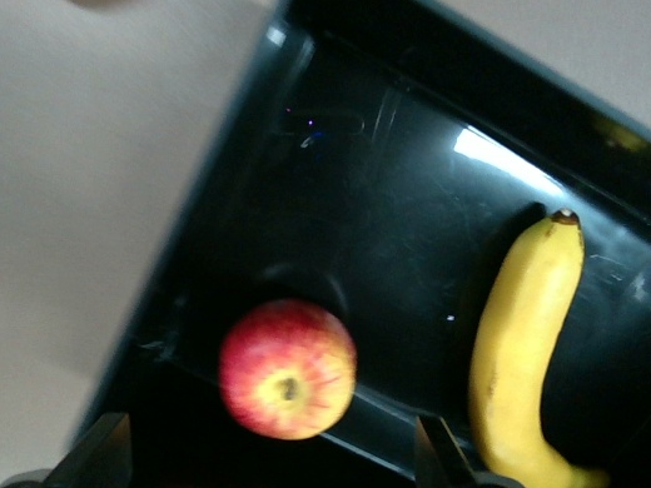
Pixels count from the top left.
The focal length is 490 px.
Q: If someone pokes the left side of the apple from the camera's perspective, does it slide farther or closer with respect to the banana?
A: Closer
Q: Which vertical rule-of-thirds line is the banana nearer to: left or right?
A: Right
